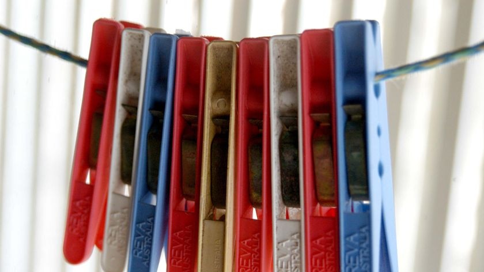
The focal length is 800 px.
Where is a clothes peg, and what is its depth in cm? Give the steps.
Location: (94, 143)
Opposite edges: (79, 263), (108, 19)
Size in pixels = sqrt((108 - 79)^2 + (263 - 19)^2) = 246 px
Real size ≈ 7.4 cm
Distance from the camera = focal length * real size / size in pixels = 800 * 7.4 / 246 = 24.1 cm
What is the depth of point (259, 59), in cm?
22.9
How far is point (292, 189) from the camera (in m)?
0.226
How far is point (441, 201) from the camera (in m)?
0.270
